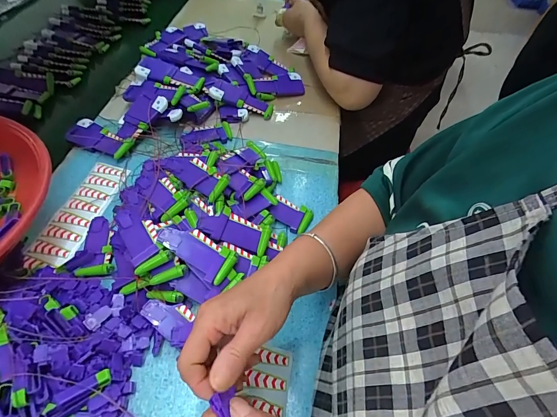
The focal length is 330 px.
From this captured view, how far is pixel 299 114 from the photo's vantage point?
65.6 cm

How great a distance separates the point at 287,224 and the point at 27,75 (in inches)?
23.27

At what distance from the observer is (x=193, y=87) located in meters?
0.617

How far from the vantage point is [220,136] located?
1.898ft

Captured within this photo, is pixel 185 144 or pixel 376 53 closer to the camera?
pixel 185 144

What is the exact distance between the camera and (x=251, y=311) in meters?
0.264

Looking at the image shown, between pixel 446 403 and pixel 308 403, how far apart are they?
0.707 ft

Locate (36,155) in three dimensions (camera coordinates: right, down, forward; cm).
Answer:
(-30.2, -6.6, 41.2)

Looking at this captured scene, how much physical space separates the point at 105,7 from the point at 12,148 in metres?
0.618

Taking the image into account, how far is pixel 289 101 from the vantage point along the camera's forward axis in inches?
26.62

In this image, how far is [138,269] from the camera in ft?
1.203

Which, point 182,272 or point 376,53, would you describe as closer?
point 182,272

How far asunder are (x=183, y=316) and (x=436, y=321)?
0.268 metres

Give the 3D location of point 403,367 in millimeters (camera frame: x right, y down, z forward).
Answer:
(82, 105, 217)

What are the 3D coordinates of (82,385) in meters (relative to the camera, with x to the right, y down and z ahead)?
(-0.180, 0.163, 0.304)

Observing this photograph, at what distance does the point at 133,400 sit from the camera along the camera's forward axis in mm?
330

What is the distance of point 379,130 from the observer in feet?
2.509

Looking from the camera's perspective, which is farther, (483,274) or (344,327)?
(344,327)

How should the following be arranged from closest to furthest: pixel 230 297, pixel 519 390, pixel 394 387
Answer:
pixel 519 390
pixel 394 387
pixel 230 297

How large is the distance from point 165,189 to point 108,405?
243 millimetres

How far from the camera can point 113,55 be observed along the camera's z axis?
765 millimetres

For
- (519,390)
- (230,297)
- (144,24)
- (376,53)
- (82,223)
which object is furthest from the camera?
(144,24)
